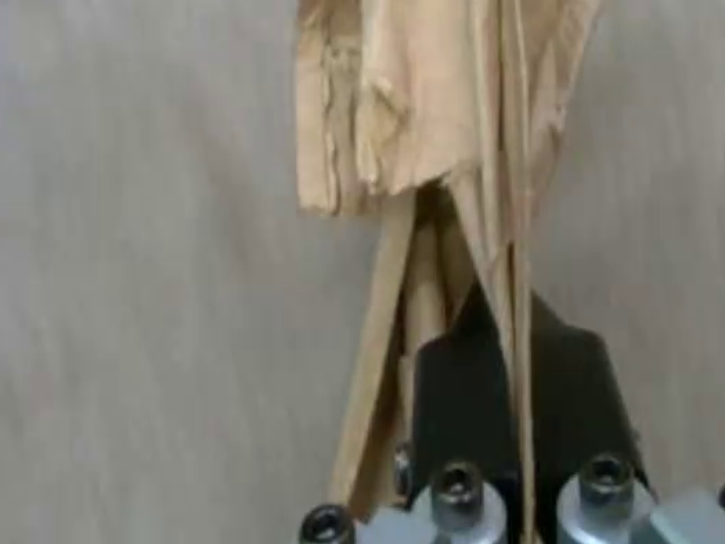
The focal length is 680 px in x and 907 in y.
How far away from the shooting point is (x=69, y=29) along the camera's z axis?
0.253 metres

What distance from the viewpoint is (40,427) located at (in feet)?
0.614

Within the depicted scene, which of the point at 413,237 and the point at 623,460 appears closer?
the point at 623,460

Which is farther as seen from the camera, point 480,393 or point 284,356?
point 284,356

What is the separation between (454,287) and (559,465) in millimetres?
46

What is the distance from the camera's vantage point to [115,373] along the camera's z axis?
19.1 centimetres

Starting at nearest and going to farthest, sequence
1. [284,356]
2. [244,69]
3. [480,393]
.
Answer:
1. [480,393]
2. [284,356]
3. [244,69]

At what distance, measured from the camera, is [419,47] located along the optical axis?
11.7 cm

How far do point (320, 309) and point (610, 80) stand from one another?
10.5 centimetres

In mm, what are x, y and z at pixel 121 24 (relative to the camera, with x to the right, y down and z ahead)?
(-84, -66, 250)

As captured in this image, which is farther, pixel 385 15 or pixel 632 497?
pixel 385 15

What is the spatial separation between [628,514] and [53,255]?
0.178 m

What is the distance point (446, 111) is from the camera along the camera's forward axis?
11.4cm

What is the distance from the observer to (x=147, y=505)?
6.83 inches

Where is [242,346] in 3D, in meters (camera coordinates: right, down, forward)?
(-0.031, 0.015, 0.188)

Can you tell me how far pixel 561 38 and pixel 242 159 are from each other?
124 mm

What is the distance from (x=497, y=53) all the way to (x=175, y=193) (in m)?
0.133

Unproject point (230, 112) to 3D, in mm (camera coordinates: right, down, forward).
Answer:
(-41, -38, 224)

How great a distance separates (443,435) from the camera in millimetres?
102

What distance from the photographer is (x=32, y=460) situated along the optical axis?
0.603ft

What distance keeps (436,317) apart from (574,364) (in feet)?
0.099

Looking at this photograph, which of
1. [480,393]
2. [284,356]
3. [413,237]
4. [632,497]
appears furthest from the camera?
[284,356]

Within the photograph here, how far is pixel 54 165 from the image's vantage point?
0.226 metres
